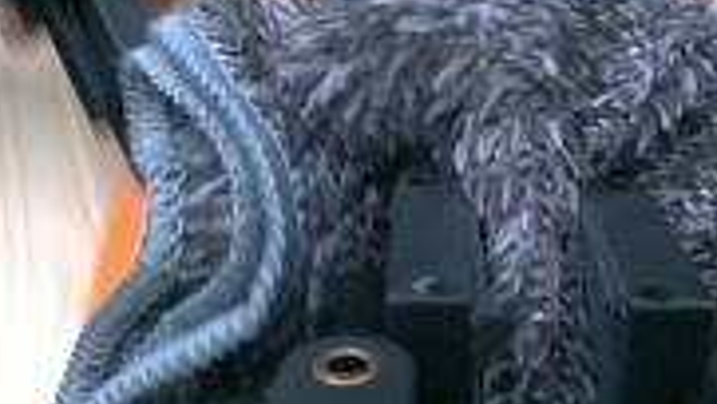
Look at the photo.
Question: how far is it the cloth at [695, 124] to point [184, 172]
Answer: 6.2 cm

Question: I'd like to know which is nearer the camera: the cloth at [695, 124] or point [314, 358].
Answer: point [314, 358]

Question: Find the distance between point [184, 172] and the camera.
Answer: 10.3 cm

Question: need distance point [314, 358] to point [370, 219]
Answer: 2.8 cm

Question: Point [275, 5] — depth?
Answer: 12.2 cm

